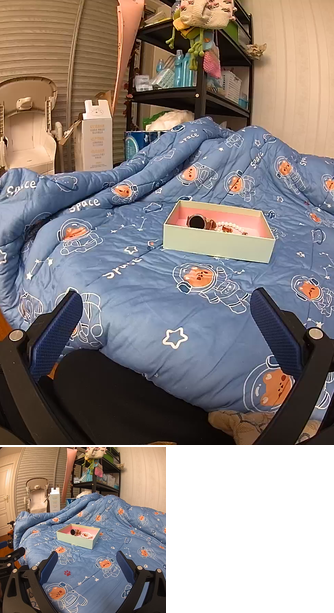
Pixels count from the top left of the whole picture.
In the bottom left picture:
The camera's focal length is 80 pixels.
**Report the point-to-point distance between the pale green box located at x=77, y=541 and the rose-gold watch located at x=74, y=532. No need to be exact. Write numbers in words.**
ten centimetres

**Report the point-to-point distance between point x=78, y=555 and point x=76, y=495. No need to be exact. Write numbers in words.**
one hundred ninety-seven centimetres

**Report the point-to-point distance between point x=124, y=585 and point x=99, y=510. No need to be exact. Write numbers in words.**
fifty-three centimetres

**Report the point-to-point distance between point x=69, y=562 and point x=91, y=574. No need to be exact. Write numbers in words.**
nine centimetres

